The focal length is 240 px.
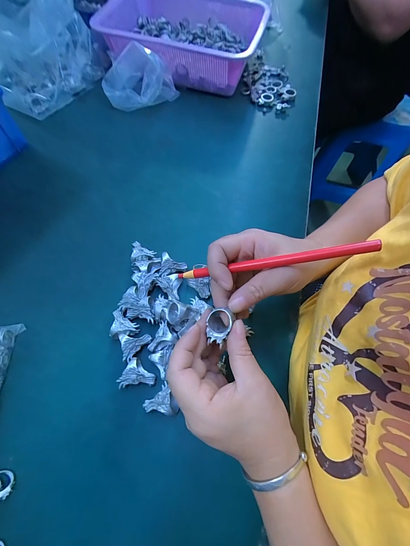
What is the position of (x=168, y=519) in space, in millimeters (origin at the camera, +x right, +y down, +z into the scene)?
(-35, 237, 217)

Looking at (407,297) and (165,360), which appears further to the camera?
(165,360)

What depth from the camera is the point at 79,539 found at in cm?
21.2

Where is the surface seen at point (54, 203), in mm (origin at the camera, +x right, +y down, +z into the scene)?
(-240, -109, 409)

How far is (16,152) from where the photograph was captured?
44.1 centimetres

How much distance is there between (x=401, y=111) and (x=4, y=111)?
1.073m

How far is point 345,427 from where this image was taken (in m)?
0.151

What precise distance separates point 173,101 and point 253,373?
0.537 metres

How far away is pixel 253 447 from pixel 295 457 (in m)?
0.037

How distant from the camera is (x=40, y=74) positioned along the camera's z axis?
498 millimetres

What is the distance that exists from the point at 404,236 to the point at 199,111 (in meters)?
0.465

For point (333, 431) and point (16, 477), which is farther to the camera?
point (16, 477)

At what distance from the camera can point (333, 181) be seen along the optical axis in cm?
128.0

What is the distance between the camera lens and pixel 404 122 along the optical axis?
0.822 m

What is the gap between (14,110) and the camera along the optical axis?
0.493 m

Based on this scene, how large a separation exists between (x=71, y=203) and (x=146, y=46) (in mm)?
295

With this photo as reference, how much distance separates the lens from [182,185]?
1.363 feet

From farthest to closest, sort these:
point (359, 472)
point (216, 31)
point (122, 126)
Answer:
point (216, 31)
point (122, 126)
point (359, 472)

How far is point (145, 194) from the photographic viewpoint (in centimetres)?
40.5

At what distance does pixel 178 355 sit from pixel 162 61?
20.66 inches

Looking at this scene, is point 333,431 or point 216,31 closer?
point 333,431

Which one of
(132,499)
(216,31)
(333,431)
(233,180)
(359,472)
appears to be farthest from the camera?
(216,31)

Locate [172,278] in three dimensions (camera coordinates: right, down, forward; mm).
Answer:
(-40, 8, 311)
